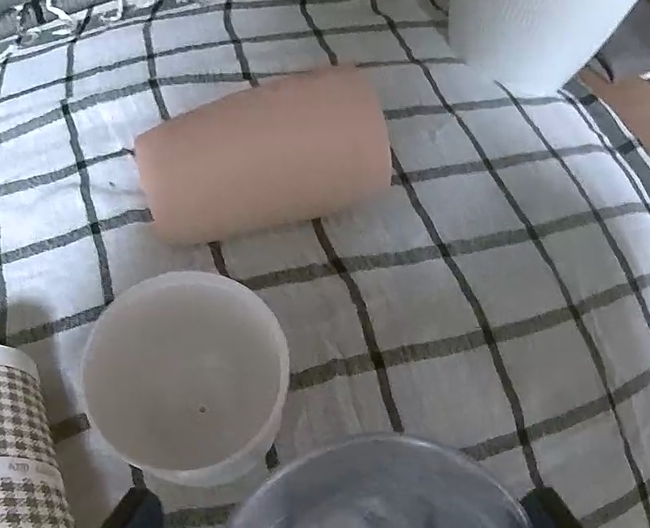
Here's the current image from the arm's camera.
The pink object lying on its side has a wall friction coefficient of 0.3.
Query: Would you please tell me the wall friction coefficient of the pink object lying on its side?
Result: The wall friction coefficient of the pink object is 0.3.
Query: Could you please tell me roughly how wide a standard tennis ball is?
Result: A standard tennis ball is about 6.7 centimetres in diameter.
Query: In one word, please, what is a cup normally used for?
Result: Drinking
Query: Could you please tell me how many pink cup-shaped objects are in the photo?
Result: Just one
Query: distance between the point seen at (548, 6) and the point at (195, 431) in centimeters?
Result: approx. 33.2 cm
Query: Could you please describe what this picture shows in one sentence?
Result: Several cups and containers, one of them lying on its side, are spread out on a patterned cloth.
